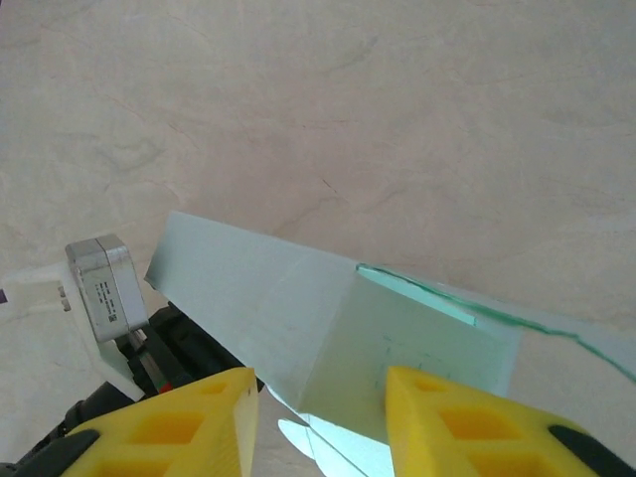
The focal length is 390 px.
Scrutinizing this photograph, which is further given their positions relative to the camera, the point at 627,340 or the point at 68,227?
the point at 68,227

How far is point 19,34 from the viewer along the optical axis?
0.513 m

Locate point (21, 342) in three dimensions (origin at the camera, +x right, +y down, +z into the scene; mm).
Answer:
(-346, 121, 458)

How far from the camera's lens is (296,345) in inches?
4.16

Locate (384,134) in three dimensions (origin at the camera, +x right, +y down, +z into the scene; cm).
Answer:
(6.1, -9.1, 33.9)

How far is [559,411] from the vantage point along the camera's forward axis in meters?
0.277

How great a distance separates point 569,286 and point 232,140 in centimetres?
31.8

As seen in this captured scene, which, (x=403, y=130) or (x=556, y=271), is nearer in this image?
(x=556, y=271)

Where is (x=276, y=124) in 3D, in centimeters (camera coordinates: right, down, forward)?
(-3.5, -11.1, 37.4)

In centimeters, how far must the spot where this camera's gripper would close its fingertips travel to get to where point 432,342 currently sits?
3.0

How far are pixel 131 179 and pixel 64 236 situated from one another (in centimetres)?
11.3

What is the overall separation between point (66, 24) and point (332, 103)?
0.382 metres

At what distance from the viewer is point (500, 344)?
9.1 centimetres

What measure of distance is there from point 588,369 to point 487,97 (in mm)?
217

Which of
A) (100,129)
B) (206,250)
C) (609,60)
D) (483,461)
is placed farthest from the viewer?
(100,129)

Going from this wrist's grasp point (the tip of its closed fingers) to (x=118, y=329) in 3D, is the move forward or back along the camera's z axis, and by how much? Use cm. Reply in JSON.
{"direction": "forward", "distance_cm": 8.8}

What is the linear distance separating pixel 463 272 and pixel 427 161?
3.77 inches

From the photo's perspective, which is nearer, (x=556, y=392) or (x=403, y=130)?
(x=556, y=392)

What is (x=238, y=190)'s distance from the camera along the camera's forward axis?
0.381 meters

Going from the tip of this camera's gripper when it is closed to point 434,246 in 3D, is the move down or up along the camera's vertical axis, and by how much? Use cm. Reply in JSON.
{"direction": "up", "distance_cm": 2.9}

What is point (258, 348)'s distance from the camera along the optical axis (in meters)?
0.116

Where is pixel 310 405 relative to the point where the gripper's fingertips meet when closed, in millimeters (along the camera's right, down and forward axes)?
(-2, 7, 5)

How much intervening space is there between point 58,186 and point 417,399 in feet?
1.694

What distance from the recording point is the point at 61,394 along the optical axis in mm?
430

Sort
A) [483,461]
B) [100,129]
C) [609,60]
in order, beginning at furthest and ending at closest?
[100,129]
[609,60]
[483,461]

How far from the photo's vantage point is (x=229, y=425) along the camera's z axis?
0.071 m

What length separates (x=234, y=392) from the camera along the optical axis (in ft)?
0.254
